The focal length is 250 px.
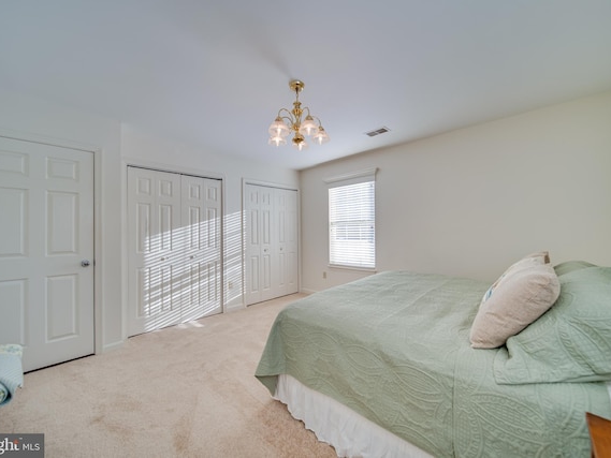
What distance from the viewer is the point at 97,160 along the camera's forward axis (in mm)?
2568

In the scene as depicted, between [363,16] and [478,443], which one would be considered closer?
[478,443]

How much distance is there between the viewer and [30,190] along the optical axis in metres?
2.26

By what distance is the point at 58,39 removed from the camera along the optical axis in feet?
5.16

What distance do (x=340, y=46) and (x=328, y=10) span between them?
275mm

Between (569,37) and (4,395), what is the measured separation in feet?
12.0

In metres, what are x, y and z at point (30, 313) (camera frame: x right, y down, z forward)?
(-2.37, 0.73, 2.24)

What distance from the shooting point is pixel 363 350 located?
122 cm

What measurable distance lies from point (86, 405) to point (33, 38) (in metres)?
2.38

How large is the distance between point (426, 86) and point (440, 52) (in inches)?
15.5

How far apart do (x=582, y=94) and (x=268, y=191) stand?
3846mm

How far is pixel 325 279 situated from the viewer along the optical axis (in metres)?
4.38

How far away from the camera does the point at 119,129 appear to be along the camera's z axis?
8.91 feet

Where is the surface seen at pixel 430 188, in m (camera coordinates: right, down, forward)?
(1.61, -0.52, 3.13)

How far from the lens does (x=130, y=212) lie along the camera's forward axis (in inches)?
115

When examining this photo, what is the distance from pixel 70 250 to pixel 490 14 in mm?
3709

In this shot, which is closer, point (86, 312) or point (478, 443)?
point (478, 443)

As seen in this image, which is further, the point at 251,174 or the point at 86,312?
the point at 251,174

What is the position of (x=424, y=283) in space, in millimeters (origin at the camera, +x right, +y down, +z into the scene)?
(1088, 496, 2210)

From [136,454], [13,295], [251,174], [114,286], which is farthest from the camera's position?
[251,174]

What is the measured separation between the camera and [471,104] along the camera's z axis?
230 centimetres

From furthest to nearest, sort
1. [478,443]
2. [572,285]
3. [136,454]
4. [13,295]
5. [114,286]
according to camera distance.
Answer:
[114,286] → [13,295] → [136,454] → [572,285] → [478,443]

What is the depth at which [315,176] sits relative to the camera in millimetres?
4515
